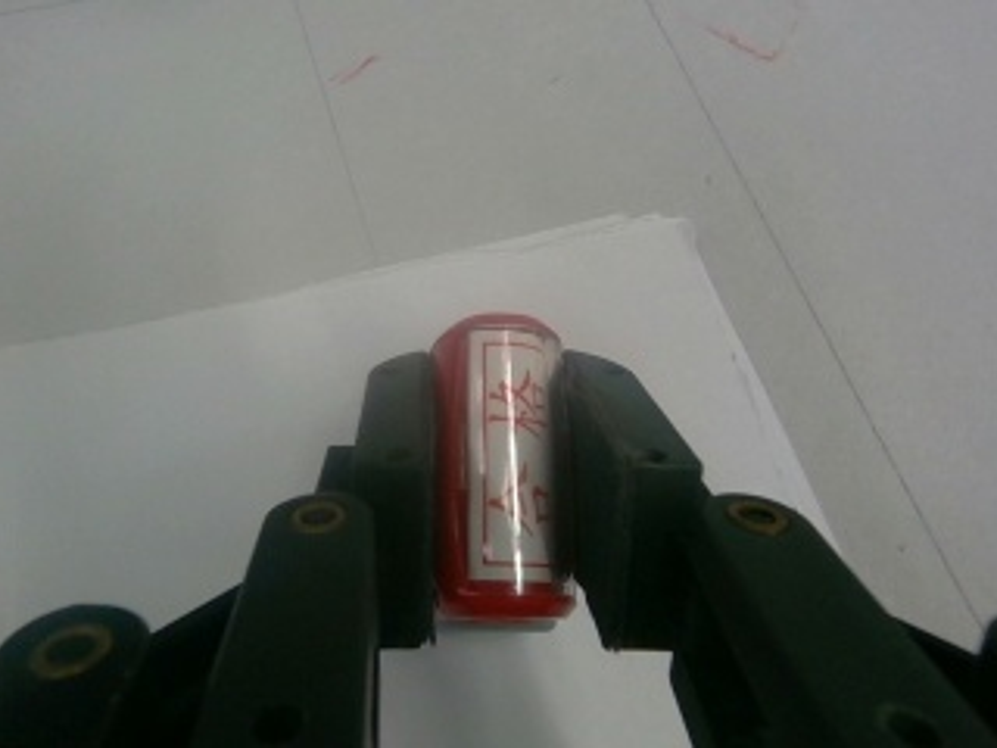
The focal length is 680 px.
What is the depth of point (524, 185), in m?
0.16
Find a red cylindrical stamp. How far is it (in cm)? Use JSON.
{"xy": [503, 584], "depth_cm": 8.6}
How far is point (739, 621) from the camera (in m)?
0.06
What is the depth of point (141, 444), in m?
0.13
